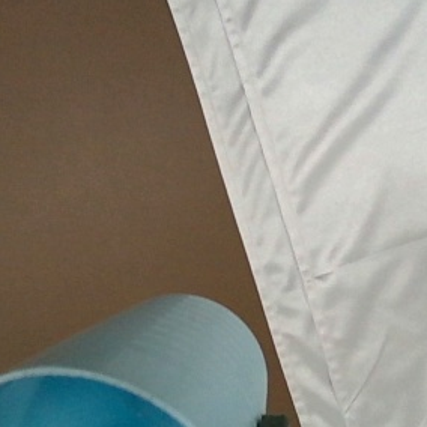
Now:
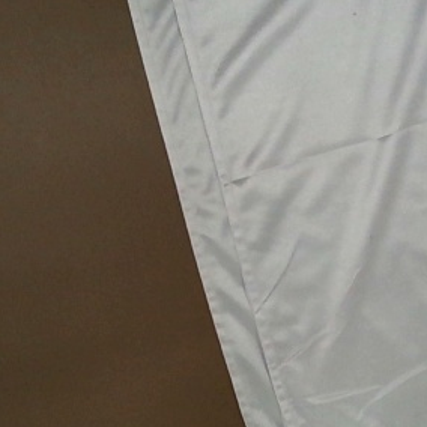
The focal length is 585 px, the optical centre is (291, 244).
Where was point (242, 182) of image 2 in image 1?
[326, 277]
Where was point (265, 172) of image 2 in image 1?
[349, 265]
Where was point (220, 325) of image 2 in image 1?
[307, 426]
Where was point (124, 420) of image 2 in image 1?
out of view
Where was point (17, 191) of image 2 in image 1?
[93, 296]
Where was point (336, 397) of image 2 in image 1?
out of view
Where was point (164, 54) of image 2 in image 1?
[239, 151]
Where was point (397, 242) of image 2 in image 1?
out of view
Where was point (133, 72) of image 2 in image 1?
[207, 171]
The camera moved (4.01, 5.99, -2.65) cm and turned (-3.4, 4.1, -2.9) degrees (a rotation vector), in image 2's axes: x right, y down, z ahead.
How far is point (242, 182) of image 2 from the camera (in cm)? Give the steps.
In image 1: (326, 277)
Lens distortion: small
Corrected for the turn = (326, 277) rotated by (3.4, -4.1, 2.9) degrees = (283, 243)
Parallax in y = 243 − 182 = 61 px
Pixels from centre = 243 − 244 = -1 px
Depth = (focal length × move down − pixels from centre × move ahead) / parallax = (585 × 5.99 − (-1) × (-2.65)) / 61 = (3504.15 − 2.65) / 61 = 3501.5 / 61 = 57.4 cm
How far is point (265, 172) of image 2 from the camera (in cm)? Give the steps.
In image 1: (349, 265)
Lens distortion: small
Corrected for the turn = (349, 265) rotated by (3.4, -4.1, 2.9) degrees = (307, 232)
Parallax in y = 232 − 172 = 60 px
Pixels from centre = 232 − 244 = -12 px
Depth = (focal length × move down − pixels from centre × move ahead) / parallax = (585 × 5.99 − (-12) × (-2.65)) / 60 = (3504.15 − 31.8) / 60 = 3472.35 / 60 = 57.9 cm
